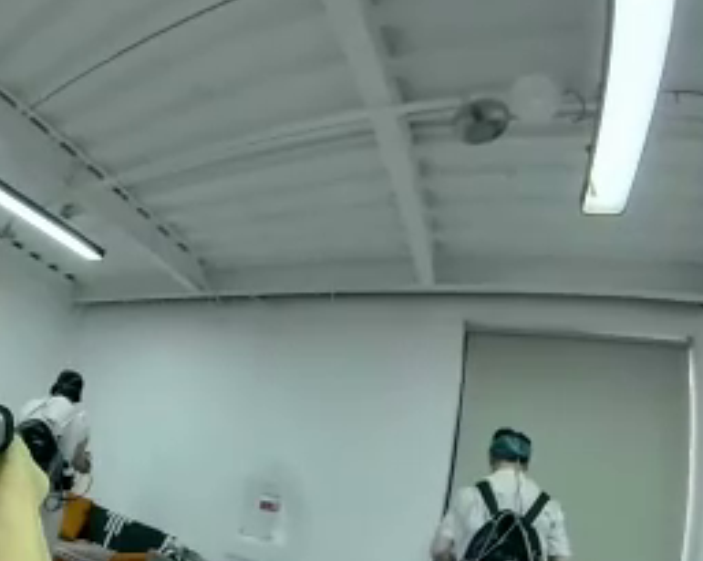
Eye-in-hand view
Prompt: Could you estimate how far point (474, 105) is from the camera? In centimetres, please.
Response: approximately 155.4 cm

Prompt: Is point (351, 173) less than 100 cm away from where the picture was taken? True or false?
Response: false

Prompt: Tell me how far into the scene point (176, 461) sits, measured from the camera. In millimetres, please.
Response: approximately 3065 mm

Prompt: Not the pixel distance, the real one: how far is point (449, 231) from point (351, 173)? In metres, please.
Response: approximately 0.777 m

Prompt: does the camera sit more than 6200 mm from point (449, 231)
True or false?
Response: false

